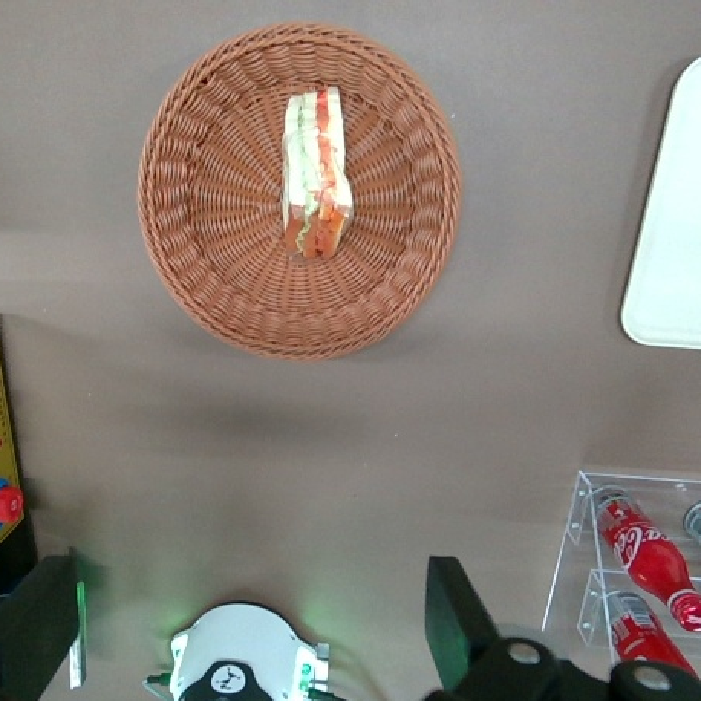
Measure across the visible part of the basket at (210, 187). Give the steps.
True size ~ 28.8 cm
Opposite edges: (140, 180), (458, 202)
Size in pixels = sqrt((458 - 140)**2 + (202 - 180)**2) = 319 px
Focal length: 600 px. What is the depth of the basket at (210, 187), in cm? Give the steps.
Distance from the camera = focal length * true size / size in pixels = 600 * 28.8 / 319 = 54.2 cm
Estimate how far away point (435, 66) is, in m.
0.540
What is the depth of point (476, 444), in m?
0.655
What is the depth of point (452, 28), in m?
0.529
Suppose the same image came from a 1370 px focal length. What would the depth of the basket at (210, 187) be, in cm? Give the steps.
Distance from the camera = focal length * true size / size in pixels = 1370 * 28.8 / 319 = 123.7 cm
